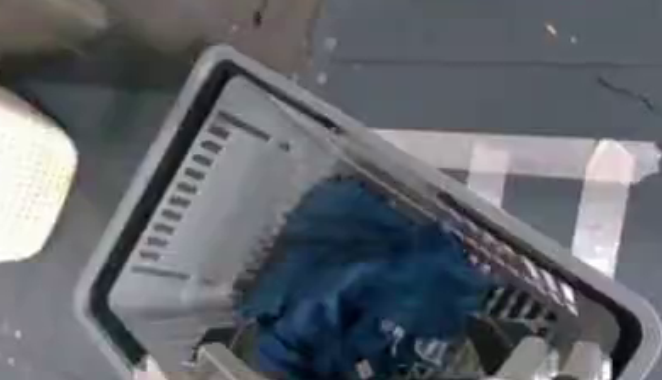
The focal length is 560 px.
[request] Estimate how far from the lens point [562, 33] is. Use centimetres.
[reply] Estimated at 50.6 cm.
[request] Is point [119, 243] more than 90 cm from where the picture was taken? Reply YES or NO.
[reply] NO
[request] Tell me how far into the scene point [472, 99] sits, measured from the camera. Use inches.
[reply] Maybe 21.3 in.
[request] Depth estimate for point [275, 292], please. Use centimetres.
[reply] Depth: 54.1 cm.
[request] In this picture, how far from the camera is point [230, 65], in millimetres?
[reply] Estimated at 463 mm.
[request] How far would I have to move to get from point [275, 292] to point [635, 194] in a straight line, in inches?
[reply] roughly 12.9 in
